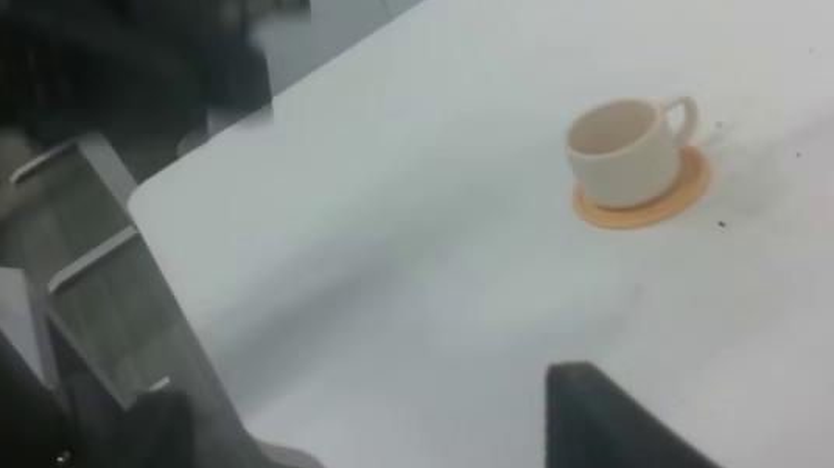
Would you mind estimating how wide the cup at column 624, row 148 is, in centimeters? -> 5.8 cm
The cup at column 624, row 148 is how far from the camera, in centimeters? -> 46.8 cm
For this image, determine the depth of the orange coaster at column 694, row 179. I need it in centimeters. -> 48.7 cm
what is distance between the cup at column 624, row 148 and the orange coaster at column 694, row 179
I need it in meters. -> 0.048 m
